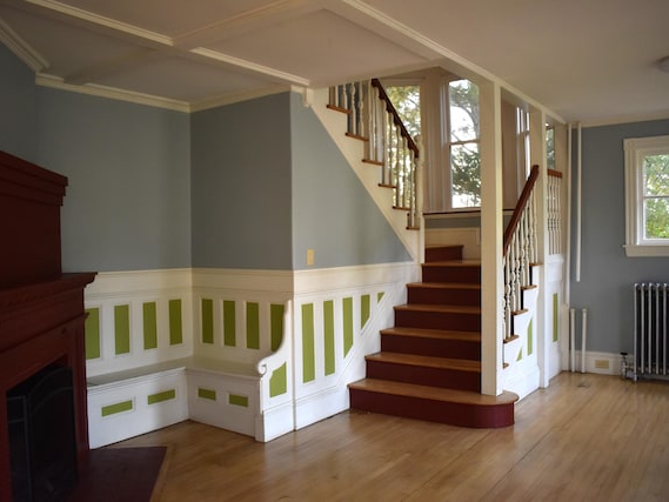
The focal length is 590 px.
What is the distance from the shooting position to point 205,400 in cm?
436

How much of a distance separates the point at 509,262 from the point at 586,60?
1615 mm

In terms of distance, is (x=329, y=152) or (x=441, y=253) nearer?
(x=329, y=152)

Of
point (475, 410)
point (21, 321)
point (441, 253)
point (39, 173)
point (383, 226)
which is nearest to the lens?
point (21, 321)

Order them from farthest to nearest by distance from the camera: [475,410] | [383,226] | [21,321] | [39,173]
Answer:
1. [383,226]
2. [475,410]
3. [39,173]
4. [21,321]

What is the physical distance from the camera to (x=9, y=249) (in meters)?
2.64

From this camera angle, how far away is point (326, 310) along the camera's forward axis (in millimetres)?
4551

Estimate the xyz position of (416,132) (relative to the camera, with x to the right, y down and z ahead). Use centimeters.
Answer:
(102, -148, 737)

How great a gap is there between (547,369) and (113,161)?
4.13m

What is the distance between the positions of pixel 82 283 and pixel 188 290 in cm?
141

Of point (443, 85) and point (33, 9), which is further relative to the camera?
point (443, 85)

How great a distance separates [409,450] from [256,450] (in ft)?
3.26

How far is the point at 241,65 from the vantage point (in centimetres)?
370

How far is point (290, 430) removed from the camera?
13.8 feet

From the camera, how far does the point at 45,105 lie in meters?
3.86

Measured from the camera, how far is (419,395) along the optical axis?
4.42m

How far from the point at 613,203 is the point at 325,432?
12.3ft

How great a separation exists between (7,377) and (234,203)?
2.44 meters

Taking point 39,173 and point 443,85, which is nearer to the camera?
point 39,173

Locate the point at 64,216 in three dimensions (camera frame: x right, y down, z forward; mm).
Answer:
(-1833, -231, 3938)

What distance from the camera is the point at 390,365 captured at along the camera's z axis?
15.8 feet

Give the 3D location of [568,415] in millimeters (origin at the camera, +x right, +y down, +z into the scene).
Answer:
(1785, 1257, 4550)

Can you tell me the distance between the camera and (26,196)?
288 centimetres
